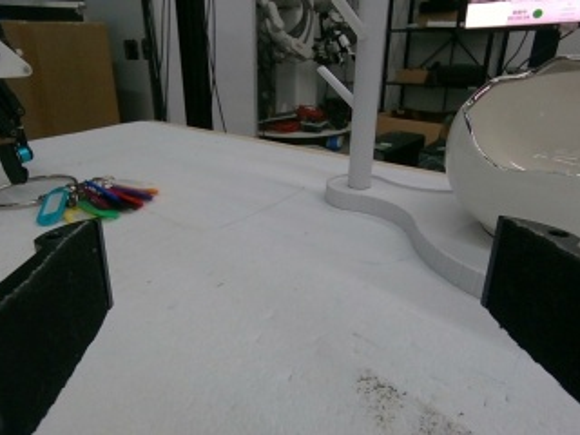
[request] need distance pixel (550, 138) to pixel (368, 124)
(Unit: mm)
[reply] It comes to 124 millimeters.
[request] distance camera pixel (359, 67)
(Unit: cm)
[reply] Its depth is about 31.2 centimeters.
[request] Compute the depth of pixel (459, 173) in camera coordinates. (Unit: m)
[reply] 0.251 meters, roughly.
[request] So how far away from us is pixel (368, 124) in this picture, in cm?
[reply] Maybe 32.8 centimeters.
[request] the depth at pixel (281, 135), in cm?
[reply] Pixel (281, 135) sits about 295.2 centimeters away.
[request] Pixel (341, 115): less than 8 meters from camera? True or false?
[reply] true
